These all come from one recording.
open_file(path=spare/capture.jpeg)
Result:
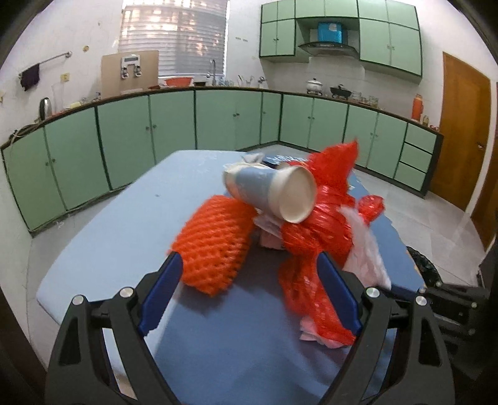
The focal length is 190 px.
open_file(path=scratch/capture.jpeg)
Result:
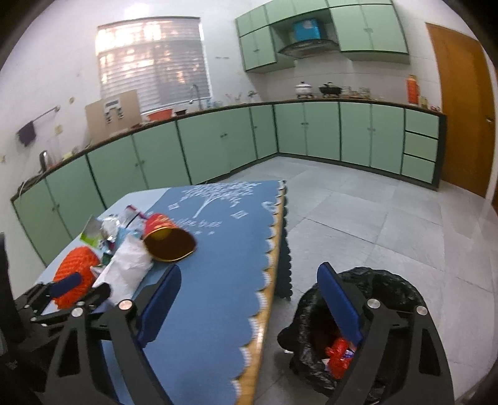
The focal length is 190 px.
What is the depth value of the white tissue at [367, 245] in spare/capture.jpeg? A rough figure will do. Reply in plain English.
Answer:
That's 14 centimeters.
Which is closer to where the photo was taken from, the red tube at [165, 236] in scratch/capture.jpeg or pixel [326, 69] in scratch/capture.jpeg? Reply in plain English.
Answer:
The red tube at [165, 236] in scratch/capture.jpeg is closer to the camera.
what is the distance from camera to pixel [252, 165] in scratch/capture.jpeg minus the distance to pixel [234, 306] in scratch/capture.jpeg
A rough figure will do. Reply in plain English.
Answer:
Just about 219 centimeters.
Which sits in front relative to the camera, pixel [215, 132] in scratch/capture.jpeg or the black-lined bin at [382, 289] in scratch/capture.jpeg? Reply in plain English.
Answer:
It's the black-lined bin at [382, 289] in scratch/capture.jpeg.
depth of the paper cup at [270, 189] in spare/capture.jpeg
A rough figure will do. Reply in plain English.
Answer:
About 16 centimeters.
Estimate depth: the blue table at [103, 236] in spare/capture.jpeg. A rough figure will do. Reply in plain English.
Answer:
Approximately 24 centimeters.
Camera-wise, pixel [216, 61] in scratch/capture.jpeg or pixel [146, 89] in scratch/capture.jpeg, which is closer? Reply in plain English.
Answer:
Pixel [146, 89] in scratch/capture.jpeg is in front.
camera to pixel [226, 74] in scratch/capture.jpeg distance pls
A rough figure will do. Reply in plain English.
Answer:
That's 224 centimeters.
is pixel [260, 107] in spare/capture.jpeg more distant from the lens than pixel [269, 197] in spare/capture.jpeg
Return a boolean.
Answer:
True
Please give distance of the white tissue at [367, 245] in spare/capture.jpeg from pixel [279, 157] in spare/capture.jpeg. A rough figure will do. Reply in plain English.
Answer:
About 44 centimeters, straight-line.
